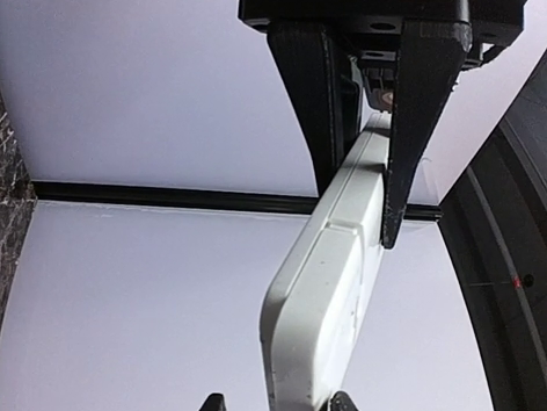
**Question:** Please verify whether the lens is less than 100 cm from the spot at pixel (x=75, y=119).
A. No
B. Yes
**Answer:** B

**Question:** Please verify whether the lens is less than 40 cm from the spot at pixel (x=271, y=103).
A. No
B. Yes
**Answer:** A

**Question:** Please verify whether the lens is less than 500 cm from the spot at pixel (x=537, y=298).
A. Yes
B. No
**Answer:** A

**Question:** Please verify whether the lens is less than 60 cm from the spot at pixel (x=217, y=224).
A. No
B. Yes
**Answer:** A

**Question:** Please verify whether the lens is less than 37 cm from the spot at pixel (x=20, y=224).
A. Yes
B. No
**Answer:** B

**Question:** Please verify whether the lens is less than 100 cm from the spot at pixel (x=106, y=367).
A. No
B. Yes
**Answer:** B

